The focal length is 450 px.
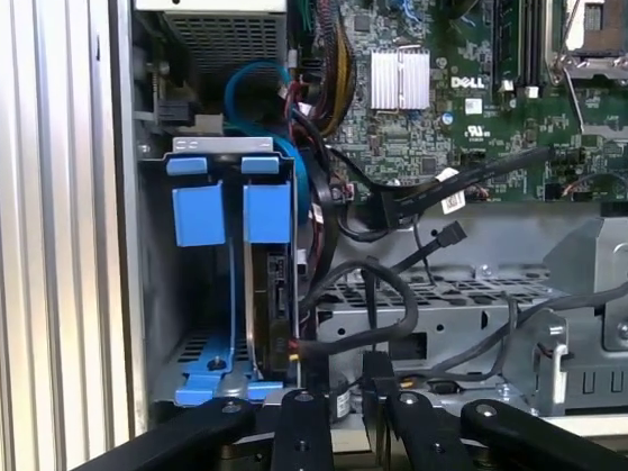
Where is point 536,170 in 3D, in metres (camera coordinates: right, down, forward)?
(0.176, -0.052, 0.350)

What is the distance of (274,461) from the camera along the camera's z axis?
0.09 meters

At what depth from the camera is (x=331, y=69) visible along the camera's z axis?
0.846ft

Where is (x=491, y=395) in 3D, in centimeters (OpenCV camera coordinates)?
(10.0, 9.0, 24.9)

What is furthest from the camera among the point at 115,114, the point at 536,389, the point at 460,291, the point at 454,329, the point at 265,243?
the point at 460,291

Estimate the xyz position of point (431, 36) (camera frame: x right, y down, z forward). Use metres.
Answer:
(0.089, -0.150, 0.332)

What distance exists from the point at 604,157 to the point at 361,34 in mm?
218

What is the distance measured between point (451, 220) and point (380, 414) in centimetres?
26.2

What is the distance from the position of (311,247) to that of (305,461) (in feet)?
0.58

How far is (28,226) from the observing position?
0.34 meters

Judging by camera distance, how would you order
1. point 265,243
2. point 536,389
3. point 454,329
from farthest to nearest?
point 454,329 → point 536,389 → point 265,243

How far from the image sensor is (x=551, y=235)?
1.206 ft

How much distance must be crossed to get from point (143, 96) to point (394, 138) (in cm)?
19.8

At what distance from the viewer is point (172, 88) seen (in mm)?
220

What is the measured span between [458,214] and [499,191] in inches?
1.38

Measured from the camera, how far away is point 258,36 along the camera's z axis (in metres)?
0.21

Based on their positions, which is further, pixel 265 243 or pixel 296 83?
pixel 296 83

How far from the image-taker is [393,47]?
33.0cm

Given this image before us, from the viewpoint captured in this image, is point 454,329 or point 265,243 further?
point 454,329

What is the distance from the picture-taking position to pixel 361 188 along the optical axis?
1.110 ft

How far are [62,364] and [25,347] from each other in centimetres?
3.1

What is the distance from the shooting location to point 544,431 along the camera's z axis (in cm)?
10.1

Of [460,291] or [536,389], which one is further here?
[460,291]
